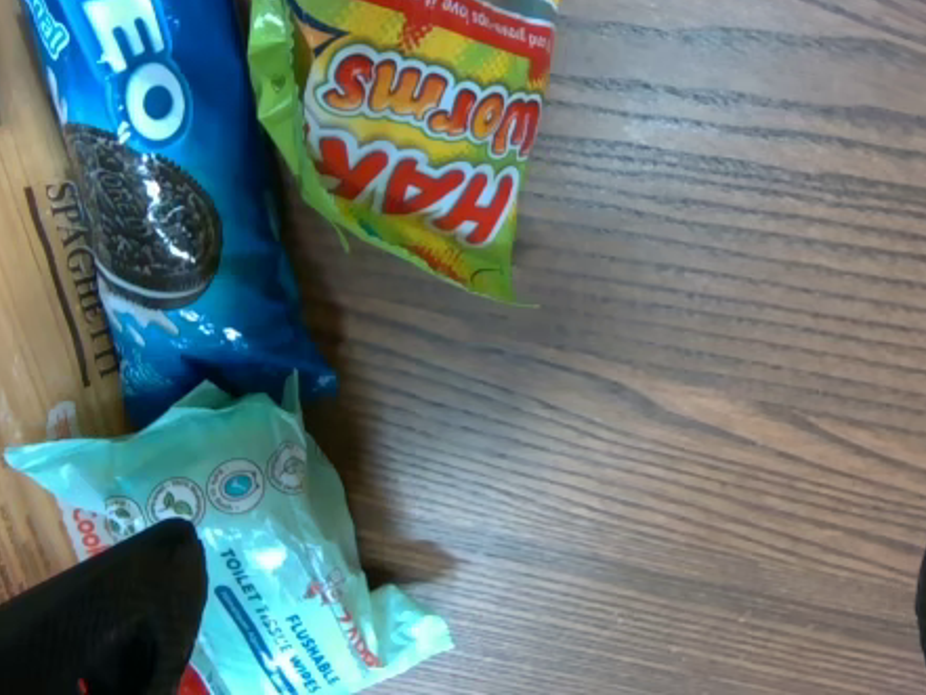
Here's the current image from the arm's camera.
tcp to the orange cracker pack located at x=404, y=30 along the approach axis, how far
Answer: Approximately 76 mm.
For alignment with the blue Oreo pack located at x=127, y=3, would you move the gripper left or right?
Answer: Left, that's it.
Relative to my fingertips, how far to the side is the orange cracker pack located at x=404, y=30?
Answer: 29 mm to the left or so.
In which direction and by how much should the end effector translate sideways to align with the teal packet?
Answer: Around 85 mm to the left.
What's the camera's distance to the teal packet?
Answer: The depth is 177 mm.
